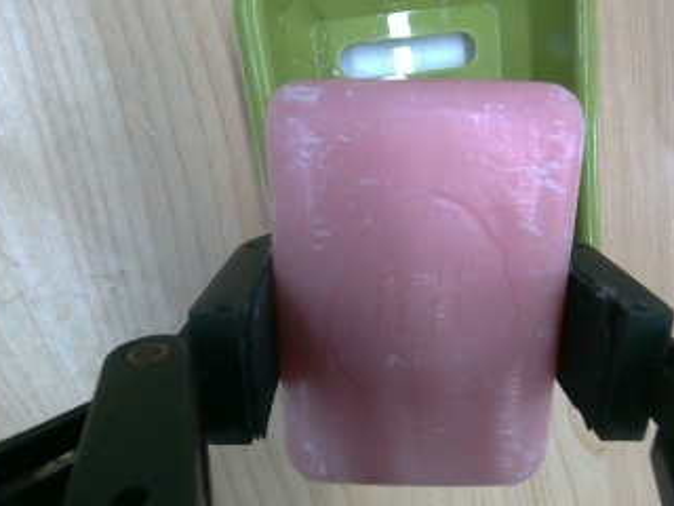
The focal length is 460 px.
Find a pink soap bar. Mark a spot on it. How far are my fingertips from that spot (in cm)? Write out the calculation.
Where the fingertips would meet: at (420, 279), depth ≈ 11.2 cm
Pink soap bar: at (426, 167), depth ≈ 6.1 cm
Forward = object depth - fingertip depth = 6.1 - 11.2 = -5.1 cm
Right of the fingertips ≈ -0.3 cm
Down from the fingertips ≈ -1.8 cm
Distance = √(forward² + right² + down²) = √((-5.1)² + (-0.3)² + (-1.8)²) = 5.4 cm
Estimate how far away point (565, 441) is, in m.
0.187
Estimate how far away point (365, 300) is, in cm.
6.6
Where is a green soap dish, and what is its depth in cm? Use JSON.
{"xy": [306, 39], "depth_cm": 12.9}
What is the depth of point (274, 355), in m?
0.074
